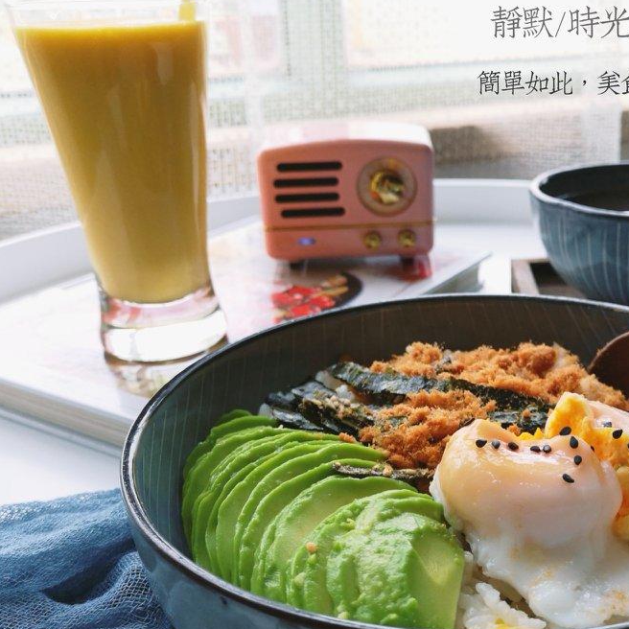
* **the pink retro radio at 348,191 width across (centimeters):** 7.9
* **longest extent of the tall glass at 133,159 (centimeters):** 14.3
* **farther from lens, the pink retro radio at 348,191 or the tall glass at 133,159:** pink retro radio
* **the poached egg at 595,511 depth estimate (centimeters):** 41.5
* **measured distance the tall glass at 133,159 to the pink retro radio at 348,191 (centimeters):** 13.1
